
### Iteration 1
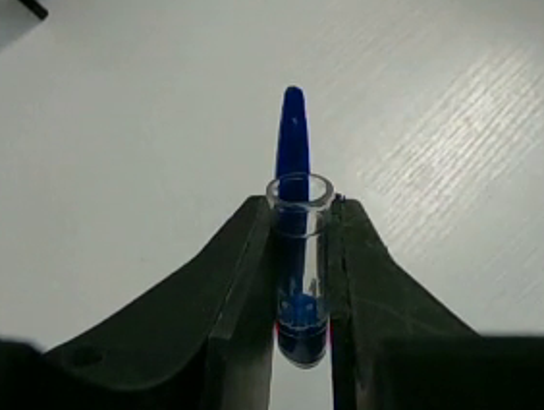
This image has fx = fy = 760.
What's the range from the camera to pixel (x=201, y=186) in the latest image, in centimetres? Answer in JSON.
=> {"estimate_cm": 42.7}
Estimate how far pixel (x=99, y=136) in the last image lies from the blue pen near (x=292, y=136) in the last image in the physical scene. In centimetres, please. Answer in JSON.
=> {"estimate_cm": 32.0}

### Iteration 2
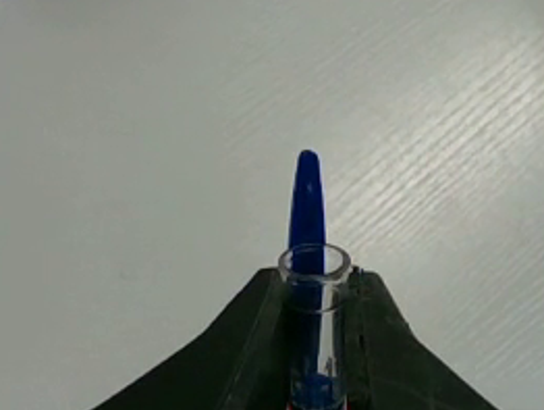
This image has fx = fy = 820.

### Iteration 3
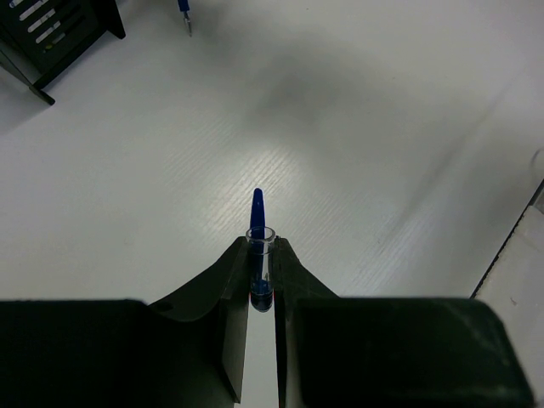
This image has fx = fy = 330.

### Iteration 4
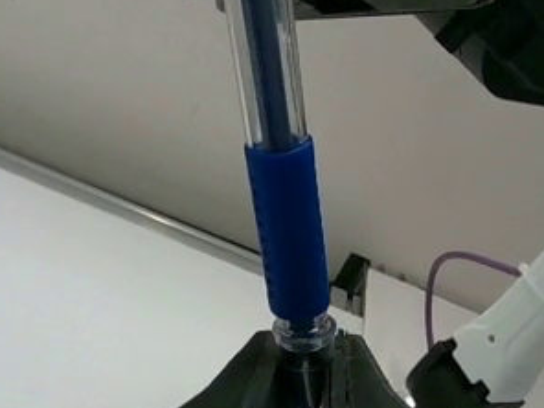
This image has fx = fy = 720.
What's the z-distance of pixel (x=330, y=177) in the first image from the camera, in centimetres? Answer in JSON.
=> {"estimate_cm": 41.9}
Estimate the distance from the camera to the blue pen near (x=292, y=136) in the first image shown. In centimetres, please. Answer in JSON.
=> {"estimate_cm": 13.4}
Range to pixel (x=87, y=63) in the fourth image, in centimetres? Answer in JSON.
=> {"estimate_cm": 83.2}
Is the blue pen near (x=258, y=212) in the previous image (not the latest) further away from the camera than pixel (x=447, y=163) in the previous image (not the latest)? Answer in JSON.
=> {"estimate": false}
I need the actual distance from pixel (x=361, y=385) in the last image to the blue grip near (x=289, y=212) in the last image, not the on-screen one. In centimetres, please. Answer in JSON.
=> {"estimate_cm": 2.9}
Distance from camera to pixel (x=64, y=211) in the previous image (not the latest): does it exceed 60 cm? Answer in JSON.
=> {"estimate": false}
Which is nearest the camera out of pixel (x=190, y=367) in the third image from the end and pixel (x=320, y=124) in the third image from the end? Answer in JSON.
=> {"estimate": "pixel (x=190, y=367) in the third image from the end"}
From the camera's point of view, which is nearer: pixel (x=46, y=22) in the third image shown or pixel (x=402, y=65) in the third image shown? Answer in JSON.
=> {"estimate": "pixel (x=46, y=22) in the third image shown"}
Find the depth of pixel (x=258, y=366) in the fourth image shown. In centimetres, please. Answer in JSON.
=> {"estimate_cm": 12.0}
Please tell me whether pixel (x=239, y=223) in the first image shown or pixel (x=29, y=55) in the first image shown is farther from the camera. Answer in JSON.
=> {"estimate": "pixel (x=29, y=55) in the first image shown"}
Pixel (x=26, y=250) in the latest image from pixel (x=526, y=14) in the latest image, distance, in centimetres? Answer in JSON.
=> {"estimate_cm": 57.5}
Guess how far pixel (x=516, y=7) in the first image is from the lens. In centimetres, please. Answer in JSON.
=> {"estimate_cm": 42.0}
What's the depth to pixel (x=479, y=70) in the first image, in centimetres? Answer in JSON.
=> {"estimate_cm": 41.8}
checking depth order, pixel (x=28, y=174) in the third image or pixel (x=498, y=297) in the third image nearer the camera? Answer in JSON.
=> {"estimate": "pixel (x=28, y=174) in the third image"}
